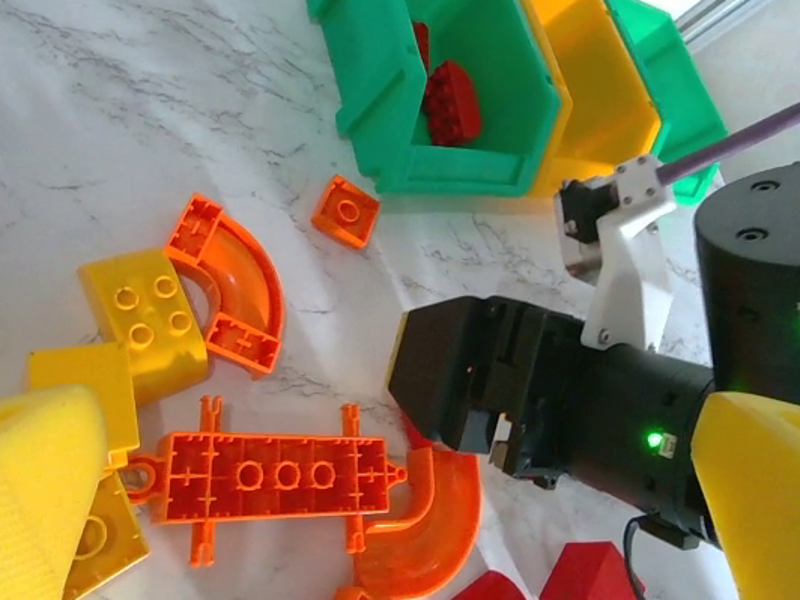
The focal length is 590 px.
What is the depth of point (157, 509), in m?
0.211
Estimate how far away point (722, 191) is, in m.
0.160
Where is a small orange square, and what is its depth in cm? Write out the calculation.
Pixel: (346, 212)
Opposite edges: (321, 198), (372, 227)
Apparent size = sqrt((372 - 321)**2 + (227 - 198)**2) = 59 px
True size ~ 3.3 cm
Distance from the camera = focal length * true size / apparent size = 590 * 3.3 / 59 = 33.0 cm
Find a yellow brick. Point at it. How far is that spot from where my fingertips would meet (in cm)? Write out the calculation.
Where the fingertips would meet: pixel (399, 420), depth ~ 9.5 cm
Yellow brick: pixel (136, 295), depth ~ 23.3 cm
Ahead = object depth - fingertip depth = 23.3 - 9.5 = 13.8 cm
Right of the fingertips ~ -10.3 cm
Down from the fingertips ~ -0.6 cm
Total distance = sqrt(ahead**2 + right**2 + down**2) = sqrt(13.8**2 + (-10.3)**2 + (-0.6)**2) = 17.2 cm
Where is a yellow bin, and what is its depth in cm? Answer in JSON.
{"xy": [608, 127], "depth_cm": 46.8}
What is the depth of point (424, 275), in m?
0.353
